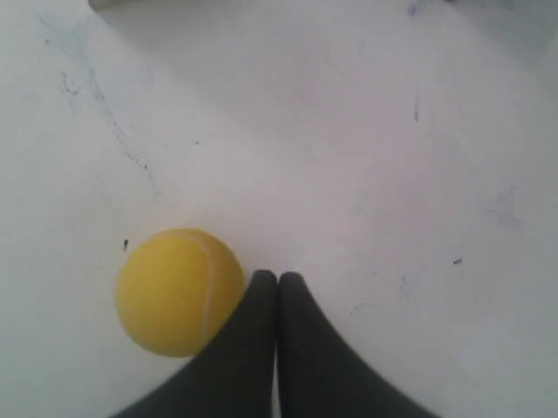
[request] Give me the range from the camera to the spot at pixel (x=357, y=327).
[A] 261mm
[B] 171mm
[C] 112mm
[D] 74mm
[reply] A
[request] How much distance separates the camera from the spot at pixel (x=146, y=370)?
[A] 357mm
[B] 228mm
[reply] B
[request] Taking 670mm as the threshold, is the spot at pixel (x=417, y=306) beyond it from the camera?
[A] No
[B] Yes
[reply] A
